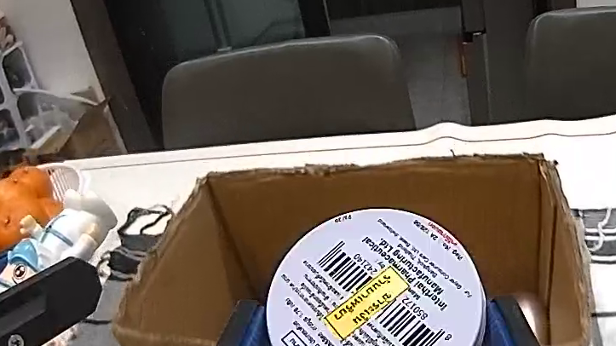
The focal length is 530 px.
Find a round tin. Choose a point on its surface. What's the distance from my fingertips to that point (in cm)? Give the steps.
Where the fingertips would meet: pixel (379, 320), depth ≈ 12.9 cm
Round tin: pixel (376, 323), depth ≈ 10.8 cm
Forward = object depth − fingertip depth = 10.8 − 12.9 = -2.1 cm
Right of the fingertips ≈ -0.1 cm
Down from the fingertips ≈ -0.5 cm
Total distance = √(forward² + right² + down²) = √((-2.1)² + (-0.1)² + (-0.5)²) = 2.2 cm
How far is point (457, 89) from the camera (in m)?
2.378
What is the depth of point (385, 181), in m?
0.333
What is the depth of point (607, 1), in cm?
129.3
